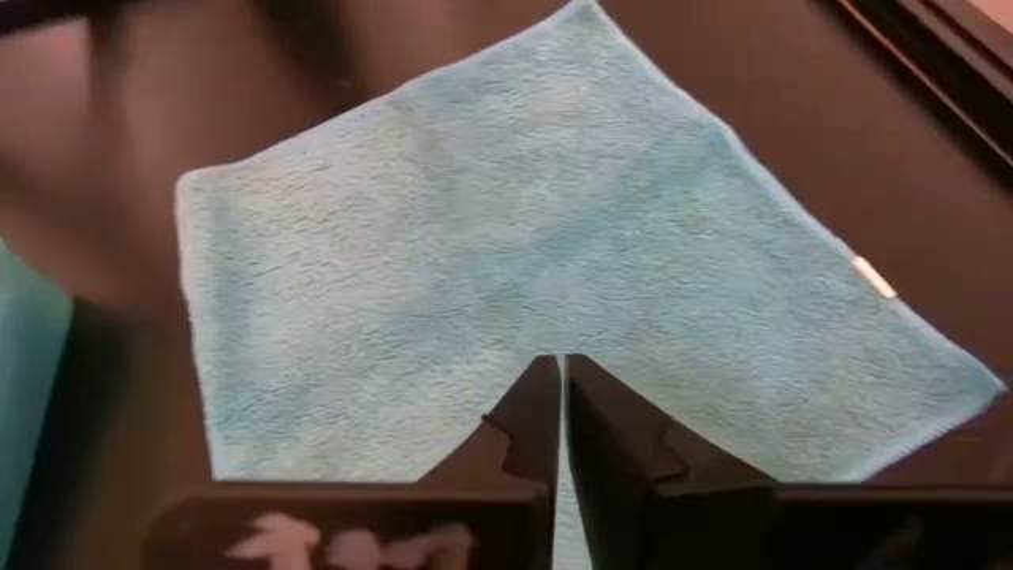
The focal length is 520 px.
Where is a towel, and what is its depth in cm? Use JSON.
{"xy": [526, 212], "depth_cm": 26.2}
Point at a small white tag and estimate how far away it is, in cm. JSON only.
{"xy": [863, 266], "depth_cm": 22.3}
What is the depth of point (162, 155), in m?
0.325
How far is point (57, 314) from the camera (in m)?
0.266
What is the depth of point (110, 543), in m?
0.215
